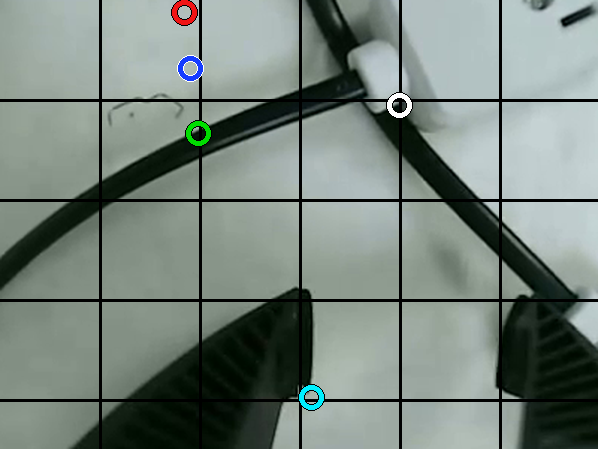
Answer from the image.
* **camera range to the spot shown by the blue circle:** 5.2 in
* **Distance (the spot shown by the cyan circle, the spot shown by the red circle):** 3.1 in
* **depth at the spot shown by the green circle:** 4.8 in
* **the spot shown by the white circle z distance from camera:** 5.1 in
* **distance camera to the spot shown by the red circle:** 5.2 in
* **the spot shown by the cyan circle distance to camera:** 5.4 in
